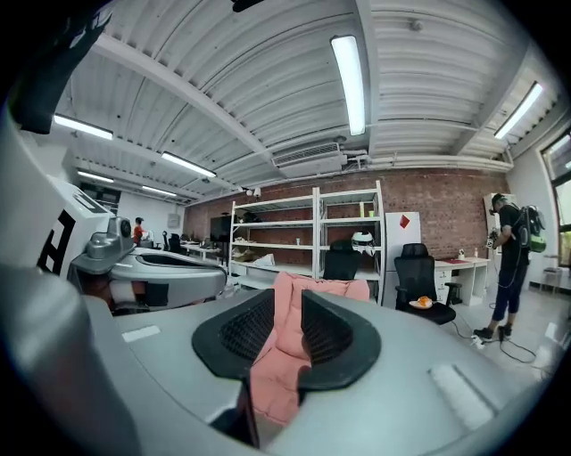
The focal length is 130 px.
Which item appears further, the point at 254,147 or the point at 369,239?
the point at 254,147

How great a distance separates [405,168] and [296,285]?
9.711ft

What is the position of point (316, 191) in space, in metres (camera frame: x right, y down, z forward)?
(0.479, -0.565, 2.161)

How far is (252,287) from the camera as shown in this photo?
8.229 ft

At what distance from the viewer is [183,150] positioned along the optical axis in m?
2.209

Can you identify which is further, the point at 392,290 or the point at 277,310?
the point at 392,290

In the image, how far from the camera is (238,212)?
11.077 ft

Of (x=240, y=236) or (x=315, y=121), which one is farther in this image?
(x=240, y=236)

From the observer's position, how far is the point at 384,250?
64.64 inches

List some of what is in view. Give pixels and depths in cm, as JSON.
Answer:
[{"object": "chair", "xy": [293, 312], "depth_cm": 79.7}]

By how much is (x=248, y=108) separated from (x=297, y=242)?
2274mm

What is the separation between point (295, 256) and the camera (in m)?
2.841

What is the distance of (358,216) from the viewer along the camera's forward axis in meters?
2.386

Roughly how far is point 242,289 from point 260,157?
9.465ft

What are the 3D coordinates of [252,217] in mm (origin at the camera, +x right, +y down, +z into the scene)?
(-789, -165, 2950)

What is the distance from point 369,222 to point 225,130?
9.261 feet

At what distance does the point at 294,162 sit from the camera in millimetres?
2474

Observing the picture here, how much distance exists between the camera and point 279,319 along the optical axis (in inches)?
29.71
